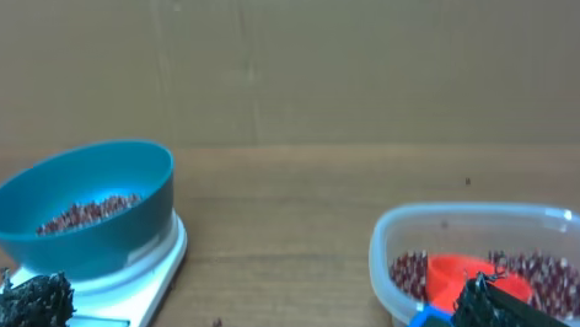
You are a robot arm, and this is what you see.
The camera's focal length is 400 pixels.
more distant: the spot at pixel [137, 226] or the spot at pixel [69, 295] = the spot at pixel [137, 226]
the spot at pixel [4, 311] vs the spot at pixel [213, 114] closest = the spot at pixel [4, 311]
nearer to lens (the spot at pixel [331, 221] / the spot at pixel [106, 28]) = the spot at pixel [331, 221]
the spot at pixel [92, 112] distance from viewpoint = 0.671 m
